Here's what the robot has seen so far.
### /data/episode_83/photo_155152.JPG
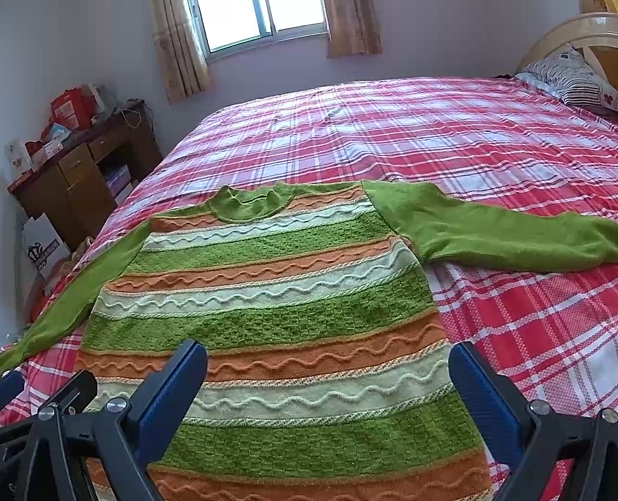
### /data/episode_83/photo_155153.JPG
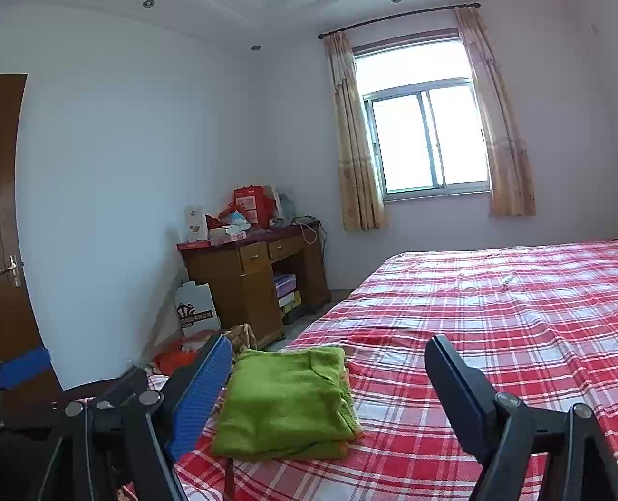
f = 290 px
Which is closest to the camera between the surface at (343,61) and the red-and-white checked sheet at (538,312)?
red-and-white checked sheet at (538,312)
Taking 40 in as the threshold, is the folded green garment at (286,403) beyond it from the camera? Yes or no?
No
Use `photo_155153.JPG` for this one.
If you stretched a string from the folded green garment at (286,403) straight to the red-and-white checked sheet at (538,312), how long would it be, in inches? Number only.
24.9
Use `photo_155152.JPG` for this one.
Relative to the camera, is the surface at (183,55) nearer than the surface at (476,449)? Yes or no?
No
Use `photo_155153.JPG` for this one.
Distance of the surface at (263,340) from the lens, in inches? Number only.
74.4
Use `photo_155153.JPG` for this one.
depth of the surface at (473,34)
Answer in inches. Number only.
65.4
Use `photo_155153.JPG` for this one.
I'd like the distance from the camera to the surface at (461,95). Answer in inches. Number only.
78.6
